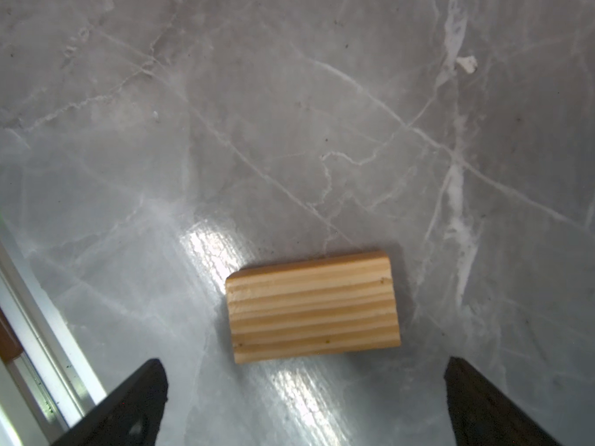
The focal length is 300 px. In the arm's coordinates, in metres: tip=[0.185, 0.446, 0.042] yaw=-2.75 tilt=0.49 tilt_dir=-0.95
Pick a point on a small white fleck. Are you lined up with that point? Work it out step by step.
Small white fleck: at (466, 64)
Spot straight below the gripper: (305, 358)
Gap right in the picture ~ 0.060 m
Gap up in the picture ~ 0.101 m
Picture right, in the arm's axes = (cos(yaw), sin(yaw)) = (cos(-2.75), sin(-2.75)) = (-0.924, -0.382)
Picture up, in the arm's axes = (-sin(yaw), cos(yaw)) = (0.382, -0.924)
Move = gap right * picture right + gap up * picture up = 0.060 * (-0.924, -0.382) + 0.101 * (0.382, -0.924) = (-0.017, -0.116) m
Goal = tip + move = (0.185, 0.446) + (-0.017, -0.116) = (0.168, 0.330) m
Distance to move = sqrt((-0.017)**2 + (-0.116)**2) = 0.117 m
Lined up (within 0.02 m)? 0.117 >= 0.02, so no
